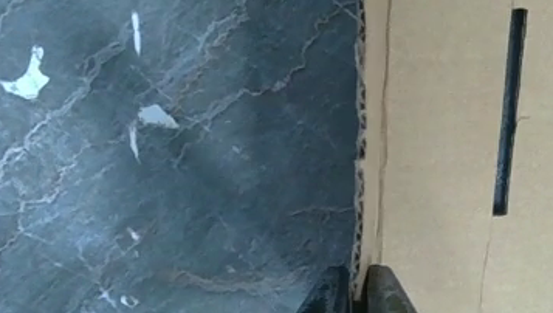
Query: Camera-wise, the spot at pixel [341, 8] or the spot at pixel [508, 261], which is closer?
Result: The spot at pixel [341, 8]
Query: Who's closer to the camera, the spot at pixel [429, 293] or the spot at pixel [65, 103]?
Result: The spot at pixel [65, 103]
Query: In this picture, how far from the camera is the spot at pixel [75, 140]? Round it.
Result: 14 centimetres
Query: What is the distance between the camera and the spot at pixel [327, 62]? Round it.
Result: 15 centimetres
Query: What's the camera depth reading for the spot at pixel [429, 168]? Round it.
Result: 16 centimetres
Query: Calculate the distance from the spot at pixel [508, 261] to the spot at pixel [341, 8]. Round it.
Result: 8 centimetres
